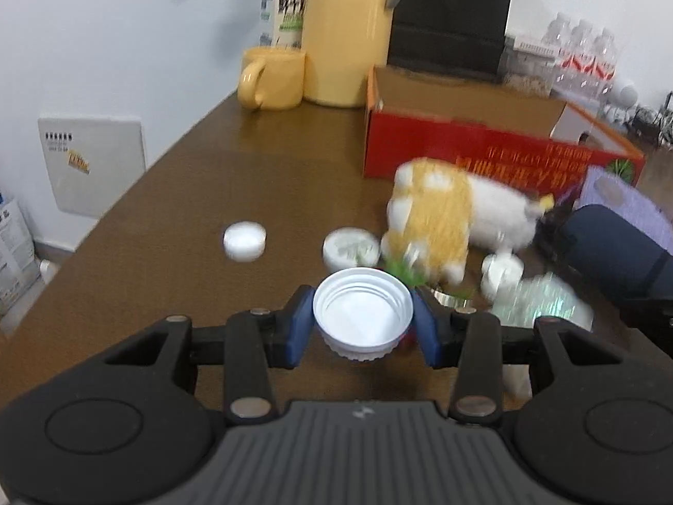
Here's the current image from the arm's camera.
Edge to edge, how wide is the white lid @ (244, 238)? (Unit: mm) Probably around 30 mm.
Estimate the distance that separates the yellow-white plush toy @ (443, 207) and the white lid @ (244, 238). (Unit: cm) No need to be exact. Estimated: 14 cm.
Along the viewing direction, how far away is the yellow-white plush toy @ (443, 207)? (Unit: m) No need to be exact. Maybe 0.25 m.
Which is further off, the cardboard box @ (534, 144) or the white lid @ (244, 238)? The cardboard box is further away.
